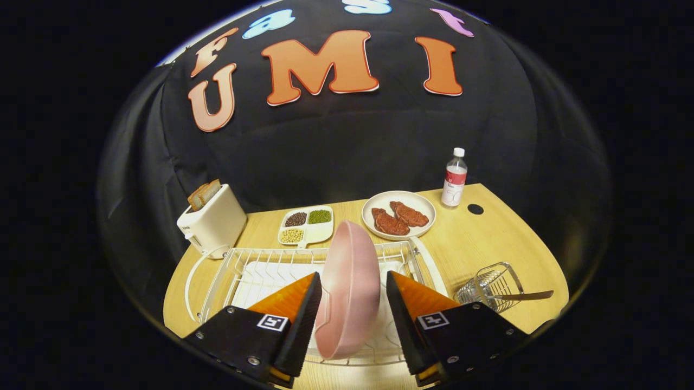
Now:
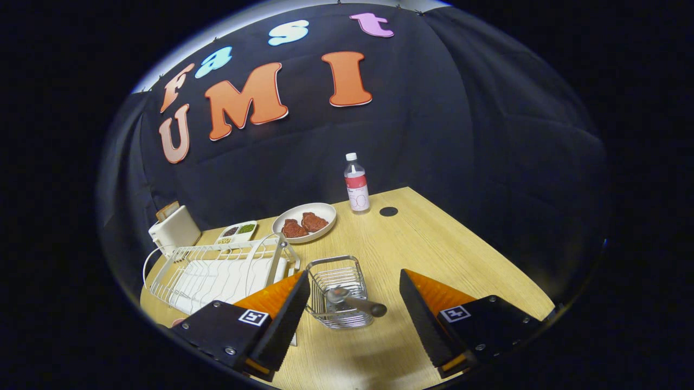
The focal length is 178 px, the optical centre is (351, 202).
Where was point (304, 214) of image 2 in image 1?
[393, 204]
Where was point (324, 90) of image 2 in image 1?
[417, 72]
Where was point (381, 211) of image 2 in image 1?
[469, 208]
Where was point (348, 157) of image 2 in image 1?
[456, 151]
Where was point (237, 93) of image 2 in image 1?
[311, 54]
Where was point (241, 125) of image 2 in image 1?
[315, 91]
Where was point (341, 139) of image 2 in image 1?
[429, 127]
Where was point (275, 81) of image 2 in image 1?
[363, 49]
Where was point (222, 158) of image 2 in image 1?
[283, 128]
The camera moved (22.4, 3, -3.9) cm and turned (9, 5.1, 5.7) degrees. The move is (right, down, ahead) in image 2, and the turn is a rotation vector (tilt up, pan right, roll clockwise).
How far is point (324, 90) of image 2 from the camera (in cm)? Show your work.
In image 1: (417, 72)
Lens distortion: too large to triangulate
Depth ≈ 50.0 cm
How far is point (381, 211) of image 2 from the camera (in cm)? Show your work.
In image 1: (469, 208)
Lens distortion: too large to triangulate
Depth ≈ 50.5 cm
